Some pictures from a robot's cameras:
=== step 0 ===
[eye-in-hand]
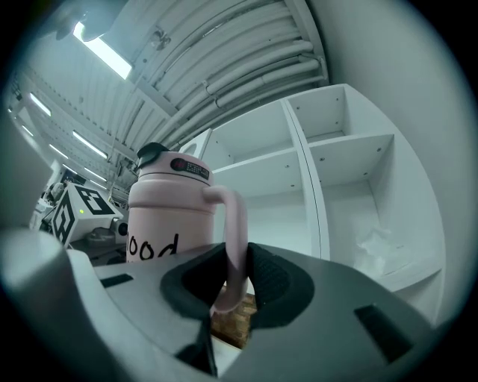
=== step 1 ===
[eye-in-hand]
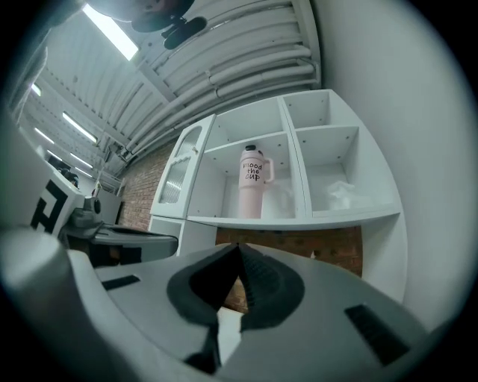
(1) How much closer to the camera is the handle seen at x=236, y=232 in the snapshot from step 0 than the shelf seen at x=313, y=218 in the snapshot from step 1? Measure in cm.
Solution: 12.1 centimetres
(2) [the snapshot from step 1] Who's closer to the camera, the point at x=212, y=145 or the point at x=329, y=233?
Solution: The point at x=329, y=233
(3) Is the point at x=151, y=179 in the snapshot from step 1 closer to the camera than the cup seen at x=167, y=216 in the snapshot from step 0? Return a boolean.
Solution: False
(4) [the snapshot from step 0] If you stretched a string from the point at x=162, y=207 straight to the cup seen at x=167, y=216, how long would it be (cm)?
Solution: 0.9 centimetres
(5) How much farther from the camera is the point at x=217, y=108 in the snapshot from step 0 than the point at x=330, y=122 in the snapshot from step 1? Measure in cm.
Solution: 58.6 centimetres
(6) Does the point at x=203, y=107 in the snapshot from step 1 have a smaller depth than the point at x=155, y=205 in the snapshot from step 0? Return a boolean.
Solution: False
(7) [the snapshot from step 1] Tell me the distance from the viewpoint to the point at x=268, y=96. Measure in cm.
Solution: 102.3 centimetres
